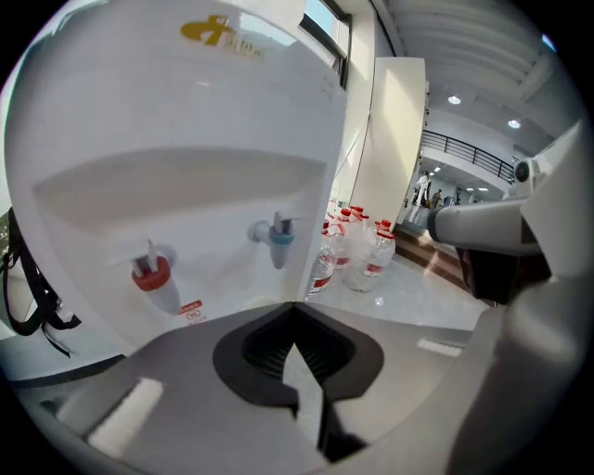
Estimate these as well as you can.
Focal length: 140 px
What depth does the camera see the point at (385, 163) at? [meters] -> 0.875
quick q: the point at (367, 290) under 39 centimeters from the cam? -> No.
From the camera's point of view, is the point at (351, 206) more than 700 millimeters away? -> Yes.
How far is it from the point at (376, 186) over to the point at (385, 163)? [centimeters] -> 18.5
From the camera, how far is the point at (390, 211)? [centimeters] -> 95.1
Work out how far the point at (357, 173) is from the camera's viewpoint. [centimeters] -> 104.8
